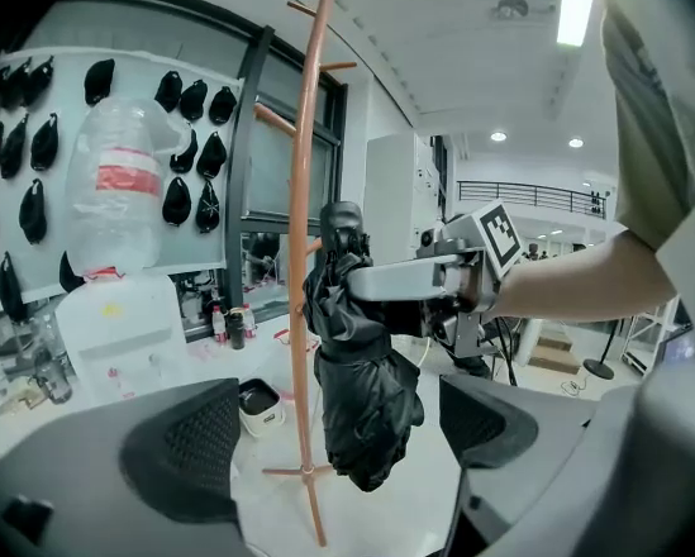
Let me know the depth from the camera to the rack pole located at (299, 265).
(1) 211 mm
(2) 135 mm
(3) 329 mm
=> 3
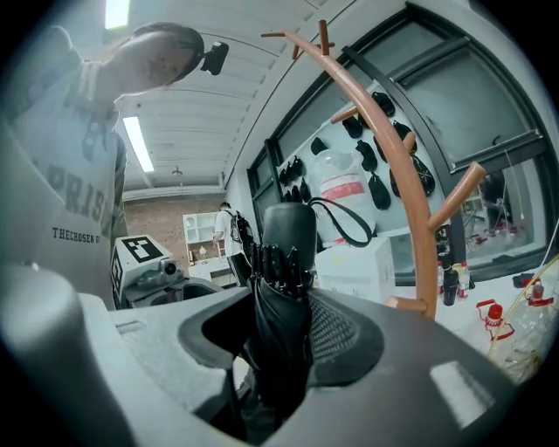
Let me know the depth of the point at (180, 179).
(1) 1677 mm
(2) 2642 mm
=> 2
